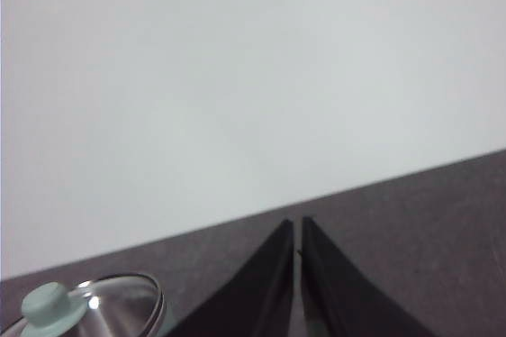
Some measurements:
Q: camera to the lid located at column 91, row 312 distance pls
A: 0.338 m
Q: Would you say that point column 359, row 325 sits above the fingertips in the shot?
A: no
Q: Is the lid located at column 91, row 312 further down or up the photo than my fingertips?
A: down
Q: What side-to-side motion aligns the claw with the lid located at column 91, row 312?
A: left: 0.170 m
